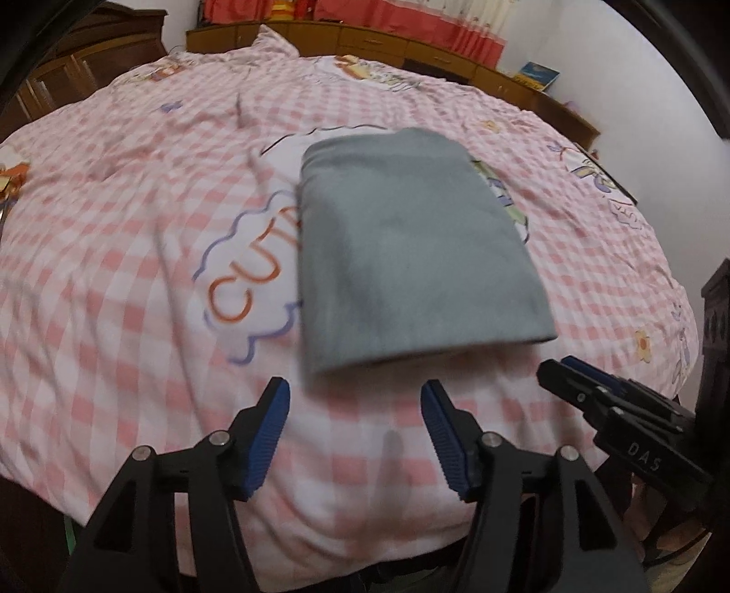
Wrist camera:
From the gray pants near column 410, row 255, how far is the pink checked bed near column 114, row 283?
About 18.9 centimetres.
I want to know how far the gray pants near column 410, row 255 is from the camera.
About 15.4 centimetres.
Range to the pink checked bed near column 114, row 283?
About 13.2 centimetres.
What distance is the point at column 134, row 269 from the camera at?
About 14.0 centimetres.
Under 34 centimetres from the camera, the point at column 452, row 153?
Yep.
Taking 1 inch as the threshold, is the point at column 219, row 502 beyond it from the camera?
Yep.
